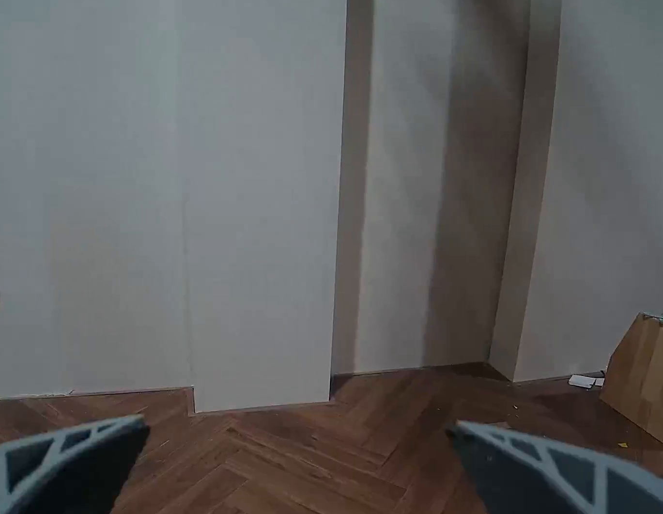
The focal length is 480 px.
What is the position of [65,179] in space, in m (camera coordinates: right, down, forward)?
(-0.874, -0.265, 1.480)

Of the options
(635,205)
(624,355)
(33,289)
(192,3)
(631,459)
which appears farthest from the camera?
(635,205)

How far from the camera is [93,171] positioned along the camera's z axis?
59.13 inches

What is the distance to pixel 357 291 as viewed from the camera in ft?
6.10

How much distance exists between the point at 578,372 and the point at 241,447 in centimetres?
150.9

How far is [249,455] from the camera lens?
1.36 meters

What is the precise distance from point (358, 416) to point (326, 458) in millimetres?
264

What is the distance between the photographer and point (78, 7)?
1379mm

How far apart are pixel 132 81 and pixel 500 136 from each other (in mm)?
1372

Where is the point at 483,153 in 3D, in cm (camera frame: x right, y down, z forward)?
(60.1, -40.9, 188.4)

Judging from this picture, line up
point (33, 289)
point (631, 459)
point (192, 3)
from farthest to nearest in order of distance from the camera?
point (33, 289), point (631, 459), point (192, 3)

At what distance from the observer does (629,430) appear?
1575mm

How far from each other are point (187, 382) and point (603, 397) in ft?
5.32

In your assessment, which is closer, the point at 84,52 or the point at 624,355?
the point at 84,52

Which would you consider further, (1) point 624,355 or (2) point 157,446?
(1) point 624,355

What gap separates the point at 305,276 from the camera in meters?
1.59

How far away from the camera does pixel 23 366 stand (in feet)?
5.13

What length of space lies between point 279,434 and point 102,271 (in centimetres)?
83.0

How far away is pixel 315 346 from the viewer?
165.5cm

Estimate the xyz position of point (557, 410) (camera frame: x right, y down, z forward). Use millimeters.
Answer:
(848, 561, 1703)

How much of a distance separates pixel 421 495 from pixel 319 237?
842 millimetres

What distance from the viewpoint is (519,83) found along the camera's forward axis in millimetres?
1862
